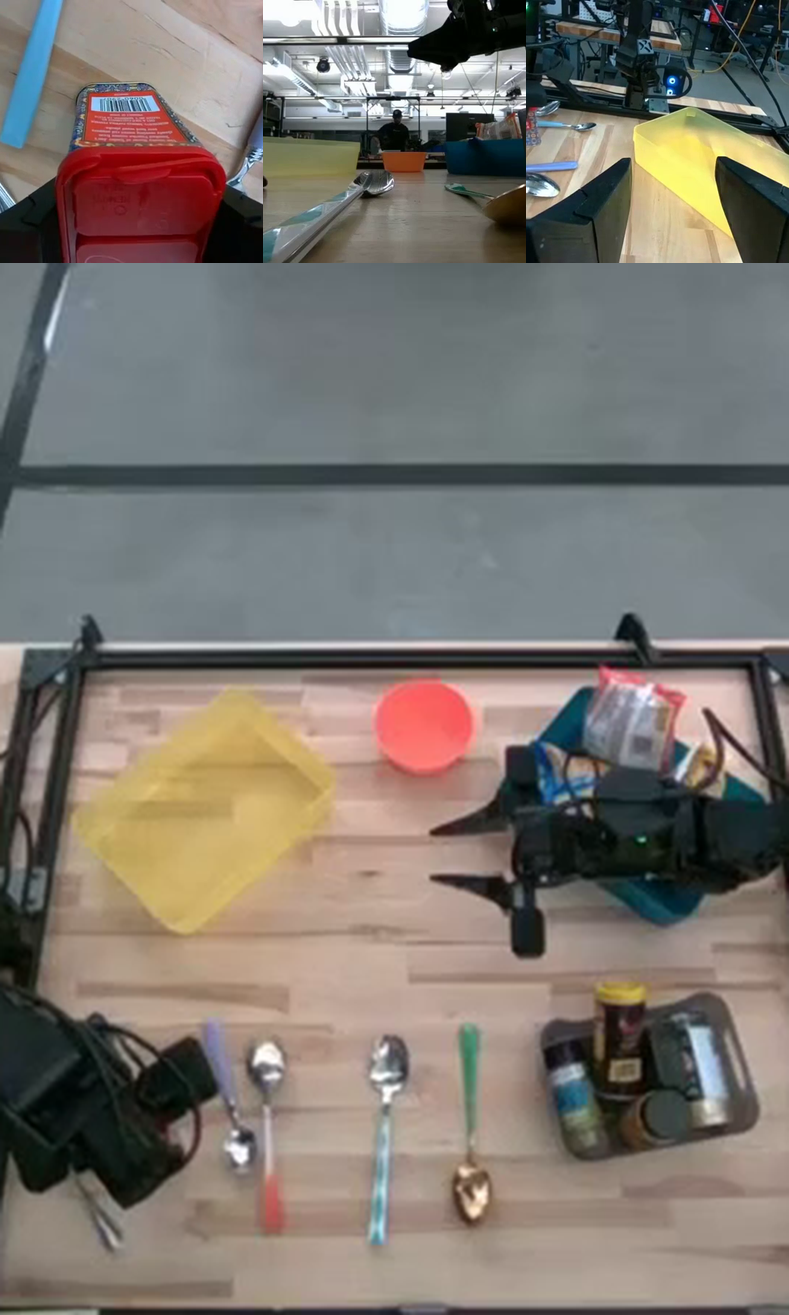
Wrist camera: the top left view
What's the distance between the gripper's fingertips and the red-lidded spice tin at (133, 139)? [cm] About 4.2 cm straight-line.
